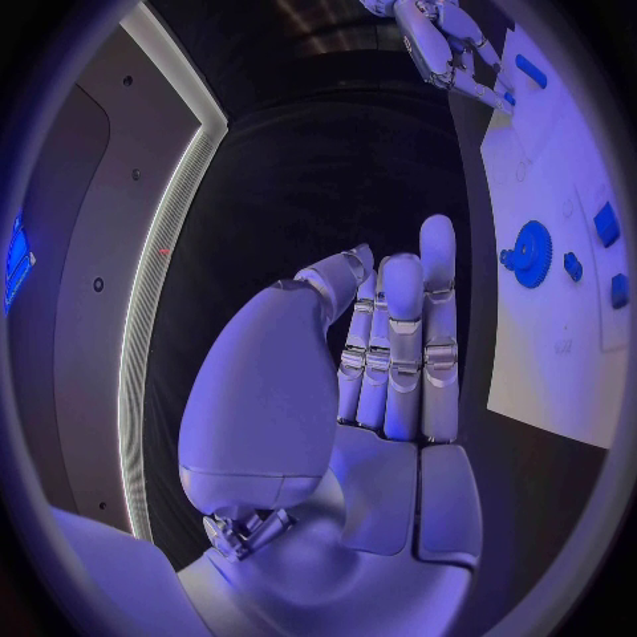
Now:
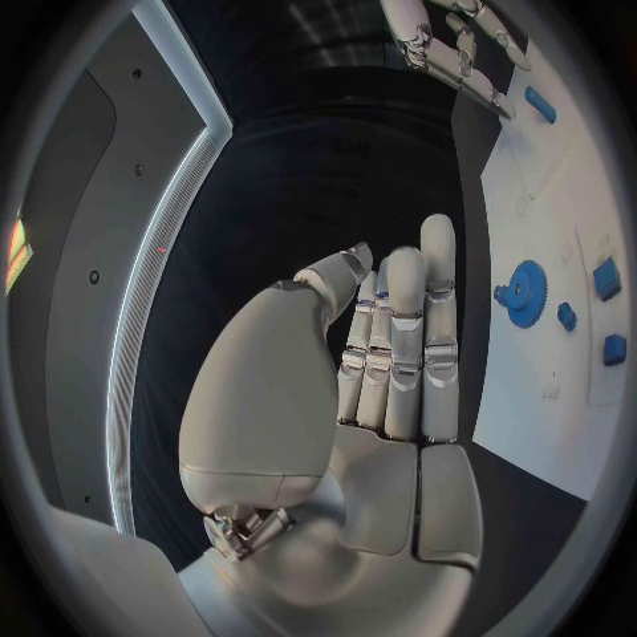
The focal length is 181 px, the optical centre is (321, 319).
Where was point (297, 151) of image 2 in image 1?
[294, 140]
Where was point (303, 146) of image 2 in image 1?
[299, 135]
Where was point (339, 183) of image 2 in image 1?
[338, 168]
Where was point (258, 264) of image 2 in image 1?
[261, 255]
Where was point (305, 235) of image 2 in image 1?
[307, 221]
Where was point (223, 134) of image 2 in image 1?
[219, 131]
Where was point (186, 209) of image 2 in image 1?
[186, 208]
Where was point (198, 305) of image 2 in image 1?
[203, 302]
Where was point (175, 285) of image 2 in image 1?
[179, 285]
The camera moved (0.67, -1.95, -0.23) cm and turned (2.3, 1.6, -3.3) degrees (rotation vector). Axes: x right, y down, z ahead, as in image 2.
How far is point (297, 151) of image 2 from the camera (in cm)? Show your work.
In image 1: (294, 140)
Lens distortion: too large to triangulate
Depth by eye ≈ 85.1 cm
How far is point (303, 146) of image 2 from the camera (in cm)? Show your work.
In image 1: (299, 135)
Lens distortion: small
Without the rotation = (299, 135) rotated by (-2.3, -1.6, 3.3) degrees = (305, 148)
Shift in x = 305 - 303 = 2 px, too small to triangulate
Depth by eye ≈ 85.1 cm
